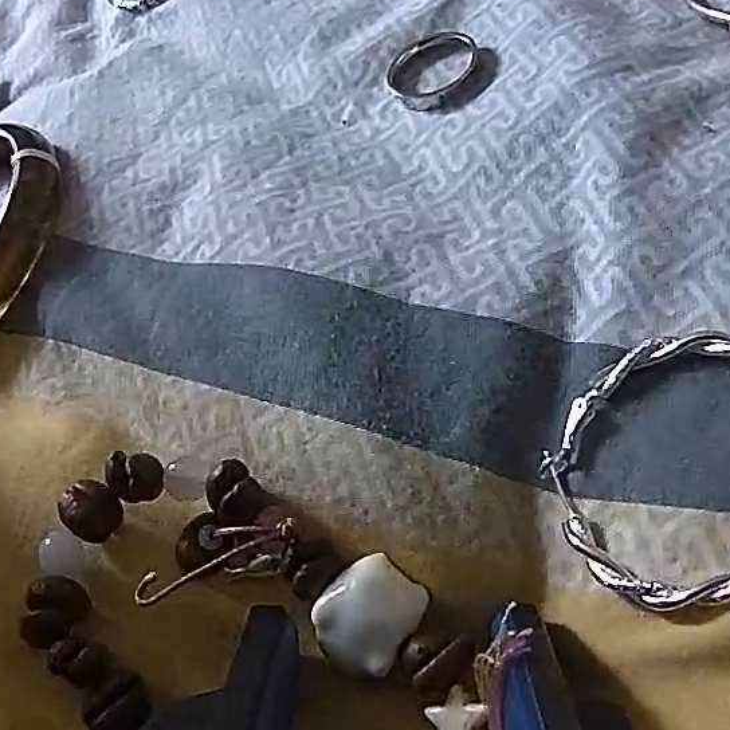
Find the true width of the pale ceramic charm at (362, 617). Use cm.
1.5 centimeters.
